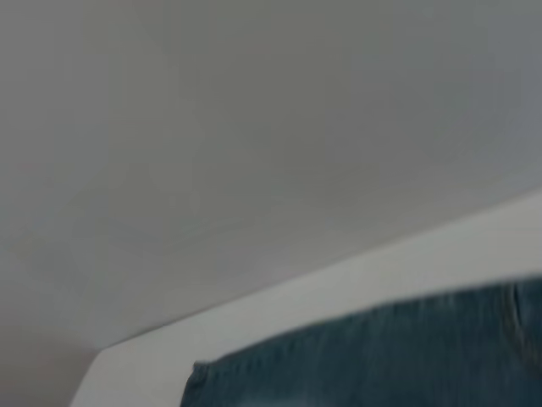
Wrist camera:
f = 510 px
Prompt: Guess how far the point at [302, 203] is from the lens. Answer in centimeters. A rough figure will do. Just the number.
Response: 46

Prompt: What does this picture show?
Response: It shows a blurry view of part of a dark blue, denim-like garment on a white surface, with a plain grey area beyond it.

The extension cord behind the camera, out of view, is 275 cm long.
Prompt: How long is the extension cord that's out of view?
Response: 275 cm

Prompt: For the point at [96, 298] and the point at [434, 21], which is farther from the camera?
Response: point at [96, 298]

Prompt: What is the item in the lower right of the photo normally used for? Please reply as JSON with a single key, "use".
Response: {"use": "being worn as clothing"}

Prompt: Depth estimate for the point at [163, 32], please. Answer in centimeters. A rough figure will do. Just the number.
Response: 36

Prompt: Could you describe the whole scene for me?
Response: A dark blue garment that looks like denim lies on a white surface, partly cut off at the lower right of the view. Beyond the white surface is a large, plain grey area. The picture is dim and rather blurry.

Prompt: Estimate depth: the shorts near [380, 357]. Answer in centimeters. A rough figure will do. Just the number.
Response: 38

